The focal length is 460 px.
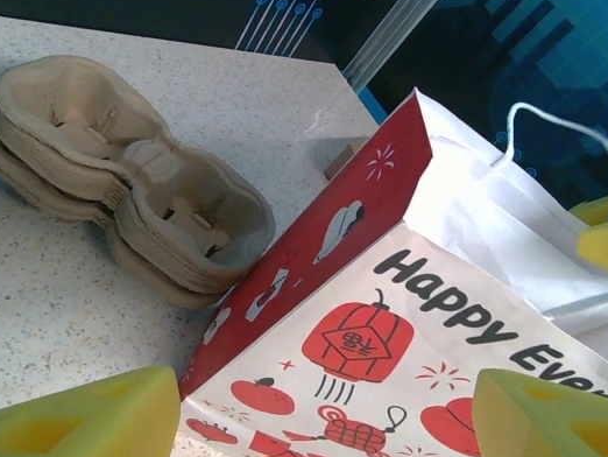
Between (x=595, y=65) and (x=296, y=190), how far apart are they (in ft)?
1.478

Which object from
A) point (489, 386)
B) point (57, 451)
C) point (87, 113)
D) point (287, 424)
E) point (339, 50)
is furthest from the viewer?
point (339, 50)

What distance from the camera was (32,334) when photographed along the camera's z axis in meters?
0.316

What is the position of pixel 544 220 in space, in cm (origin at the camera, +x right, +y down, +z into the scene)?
(13.9, -0.4, 25.7)

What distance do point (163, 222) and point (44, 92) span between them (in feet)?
0.441

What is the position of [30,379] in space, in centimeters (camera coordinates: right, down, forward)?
(-17.9, 9.9, 30.1)

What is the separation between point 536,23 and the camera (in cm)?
64.7

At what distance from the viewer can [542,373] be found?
0.611 feet

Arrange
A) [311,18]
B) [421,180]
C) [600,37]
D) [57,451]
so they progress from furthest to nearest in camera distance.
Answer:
[311,18] > [600,37] > [421,180] > [57,451]

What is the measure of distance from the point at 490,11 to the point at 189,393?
27.56 inches

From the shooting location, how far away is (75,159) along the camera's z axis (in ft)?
0.977

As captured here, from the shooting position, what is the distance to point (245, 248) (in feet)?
1.127

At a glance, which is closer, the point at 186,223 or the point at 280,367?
the point at 280,367

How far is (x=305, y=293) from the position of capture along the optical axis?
204 mm

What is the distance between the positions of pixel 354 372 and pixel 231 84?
1.603 feet

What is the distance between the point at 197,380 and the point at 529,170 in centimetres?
60.8

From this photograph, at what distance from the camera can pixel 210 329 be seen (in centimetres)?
34.1

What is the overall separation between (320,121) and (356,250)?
53.5 cm

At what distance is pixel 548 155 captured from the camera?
66.6 centimetres

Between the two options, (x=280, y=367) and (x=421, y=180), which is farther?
(x=280, y=367)

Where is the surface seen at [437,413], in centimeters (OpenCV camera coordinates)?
(6.8, 9.4, 22.8)

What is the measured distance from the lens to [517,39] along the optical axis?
2.196ft
